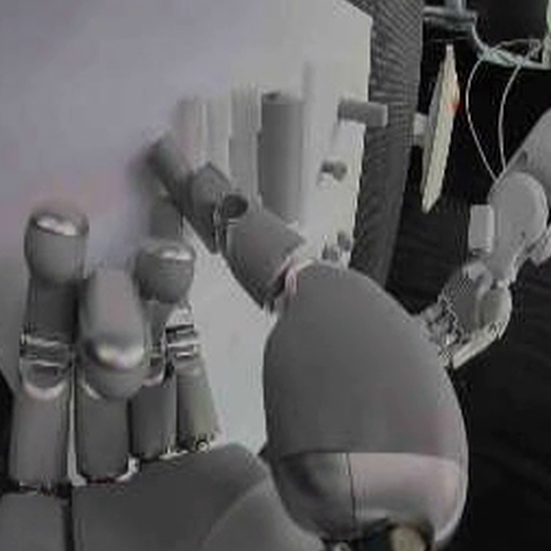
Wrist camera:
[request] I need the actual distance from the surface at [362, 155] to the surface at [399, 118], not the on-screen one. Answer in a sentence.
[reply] It comes to 21 cm.
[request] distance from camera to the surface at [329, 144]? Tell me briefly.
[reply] Close to 26 cm.
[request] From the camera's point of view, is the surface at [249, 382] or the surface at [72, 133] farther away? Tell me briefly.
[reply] Probably the surface at [249, 382].
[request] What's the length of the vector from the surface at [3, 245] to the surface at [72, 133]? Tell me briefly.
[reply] Just about 4 cm.
